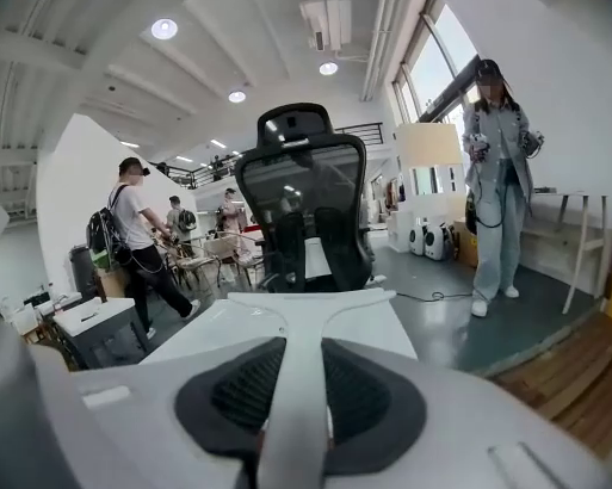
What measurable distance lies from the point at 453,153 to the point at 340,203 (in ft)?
9.228

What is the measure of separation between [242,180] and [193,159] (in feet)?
23.736

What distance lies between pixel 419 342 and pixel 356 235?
0.735 metres

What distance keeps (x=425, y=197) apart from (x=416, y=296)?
176.2 centimetres

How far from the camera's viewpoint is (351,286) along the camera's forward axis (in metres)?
0.708

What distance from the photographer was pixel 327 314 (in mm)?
458

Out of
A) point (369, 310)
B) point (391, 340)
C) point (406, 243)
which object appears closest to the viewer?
point (391, 340)

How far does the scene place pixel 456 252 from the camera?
177.5 cm

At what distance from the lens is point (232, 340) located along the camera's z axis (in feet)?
1.320

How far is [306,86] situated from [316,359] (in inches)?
264.14

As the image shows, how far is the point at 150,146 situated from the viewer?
482.5 centimetres

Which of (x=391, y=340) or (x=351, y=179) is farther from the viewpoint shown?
(x=351, y=179)

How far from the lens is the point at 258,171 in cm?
64.7

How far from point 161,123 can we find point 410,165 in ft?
23.813

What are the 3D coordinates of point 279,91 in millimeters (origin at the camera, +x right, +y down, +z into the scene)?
(-805, -4795, 4622)

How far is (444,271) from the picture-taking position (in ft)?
5.254

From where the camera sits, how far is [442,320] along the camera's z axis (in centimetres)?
94.8

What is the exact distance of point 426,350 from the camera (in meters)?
0.770

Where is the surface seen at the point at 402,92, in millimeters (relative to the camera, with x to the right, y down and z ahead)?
(2553, -4041, 3612)

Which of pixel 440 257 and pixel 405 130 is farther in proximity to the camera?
pixel 405 130

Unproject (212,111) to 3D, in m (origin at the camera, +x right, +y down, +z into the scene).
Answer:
(-3.012, -4.362, 4.719)

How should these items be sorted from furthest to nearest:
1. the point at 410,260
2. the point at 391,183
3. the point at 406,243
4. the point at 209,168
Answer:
1. the point at 209,168
2. the point at 391,183
3. the point at 406,243
4. the point at 410,260

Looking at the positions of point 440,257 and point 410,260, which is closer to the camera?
point 440,257
